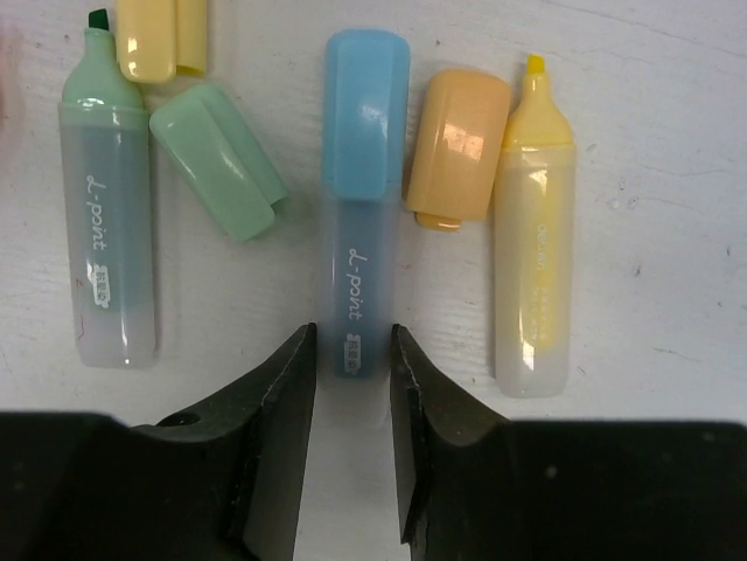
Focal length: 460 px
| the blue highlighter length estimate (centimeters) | 9.7 |
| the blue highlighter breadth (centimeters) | 2.2 |
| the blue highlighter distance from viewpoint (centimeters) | 11.9 |
